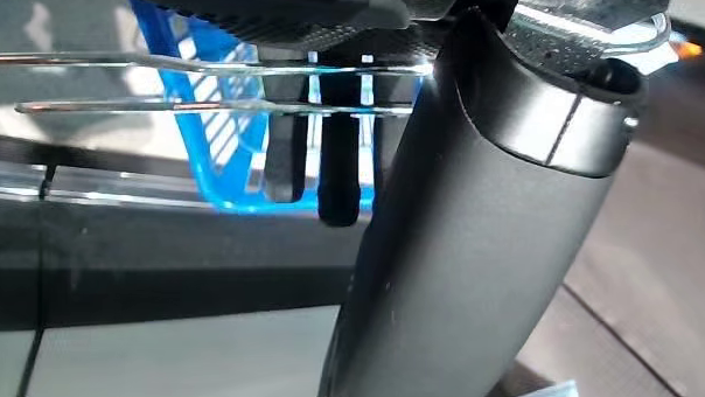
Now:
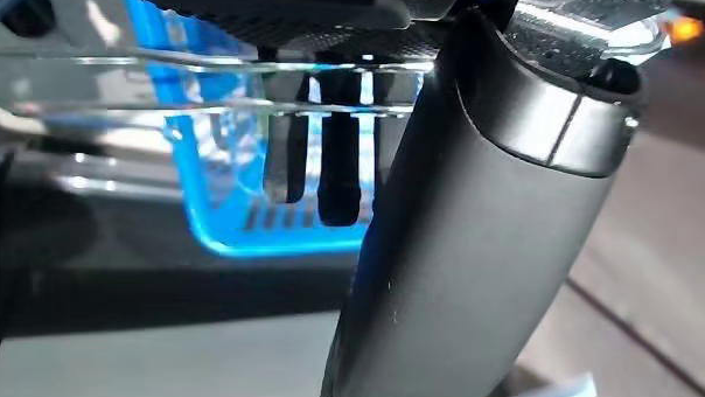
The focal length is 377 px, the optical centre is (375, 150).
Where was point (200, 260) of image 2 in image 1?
[216, 260]
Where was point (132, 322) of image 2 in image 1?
[157, 315]
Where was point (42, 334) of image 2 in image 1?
[79, 325]
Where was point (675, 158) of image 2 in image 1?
[671, 176]
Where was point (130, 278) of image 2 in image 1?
[155, 277]
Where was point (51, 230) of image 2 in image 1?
[87, 237]
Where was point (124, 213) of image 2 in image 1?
[150, 222]
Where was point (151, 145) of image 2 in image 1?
[173, 156]
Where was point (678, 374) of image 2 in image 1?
[661, 379]
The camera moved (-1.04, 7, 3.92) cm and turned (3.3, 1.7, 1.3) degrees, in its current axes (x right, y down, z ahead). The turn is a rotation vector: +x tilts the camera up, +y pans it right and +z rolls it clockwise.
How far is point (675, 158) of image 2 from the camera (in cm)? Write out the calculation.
Match in image 1: (671, 176)
Lens distortion: small
Without the rotation = (671, 176) rotated by (-3.3, -1.7, -1.3) degrees = (655, 191)
Shift in y = 191 - 158 = 33 px
Pixels from centre = 191 - 150 = 41 px
Depth = (focal length × move down - pixels from centre × move ahead) / shift = (377 × 7 - 41 × 3.92) / 33 = (2639 - 160.72) / 33 = 2478.28 / 33 = 75.1 cm
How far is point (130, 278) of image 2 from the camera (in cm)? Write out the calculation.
Match in image 1: (155, 277)
Lens distortion: small
Without the rotation = (155, 277) rotated by (-3.3, -1.7, -1.3) degrees = (138, 310)
Shift in y = 310 - 278 = 32 px
Pixels from centre = 310 - 150 = 160 px
Depth = (focal length × move down - pixels from centre × move ahead) / shift = (377 × 7 - 160 × 3.92) / 32 = (2639 - 627.2) / 32 = 2011.8 / 32 = 62.9 cm
